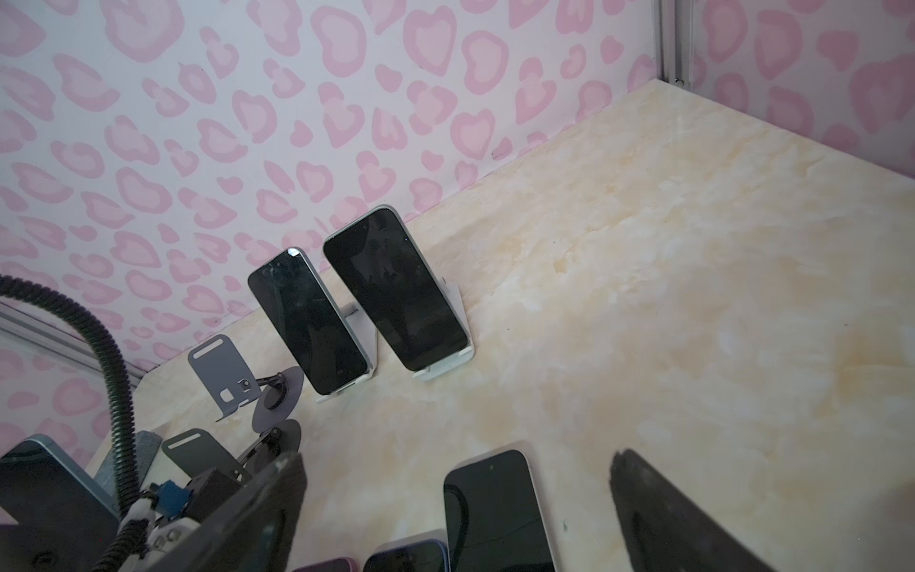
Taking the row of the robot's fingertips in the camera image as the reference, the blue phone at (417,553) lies below it.
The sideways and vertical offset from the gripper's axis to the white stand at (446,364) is 0.4 inches to the left and 4.6 inches down.
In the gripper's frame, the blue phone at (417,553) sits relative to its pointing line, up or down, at 6.8 inches down.
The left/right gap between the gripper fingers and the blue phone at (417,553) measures 1.1 inches to the left.
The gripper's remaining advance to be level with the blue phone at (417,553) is 2.5 inches.
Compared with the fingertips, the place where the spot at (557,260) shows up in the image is higher.
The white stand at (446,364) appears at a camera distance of 12.5 inches.
